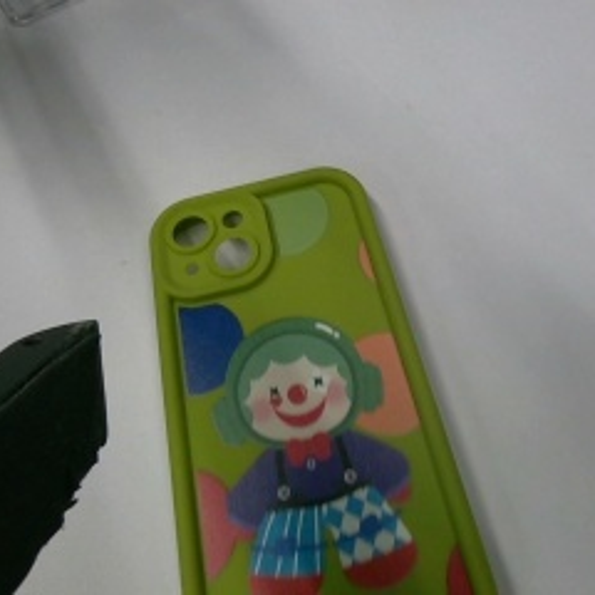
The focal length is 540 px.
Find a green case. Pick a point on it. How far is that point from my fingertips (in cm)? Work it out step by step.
Where the fingertips would meet: at (354, 338), depth ≈ 11.2 cm
Green case: at (321, 506), depth ≈ 14.0 cm
Ahead = object depth − fingertip depth = 14.0 − 11.2 = 2.8 cm
Right of the fingertips ≈ -0.6 cm
Down from the fingertips ≈ 4.6 cm
Total distance = √(ahead² + right² + down²) = √(2.8² + (-0.6)² + 4.6²) = 5.4 cm
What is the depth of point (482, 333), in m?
0.166
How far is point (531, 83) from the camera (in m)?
0.210
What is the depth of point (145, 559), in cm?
14.9
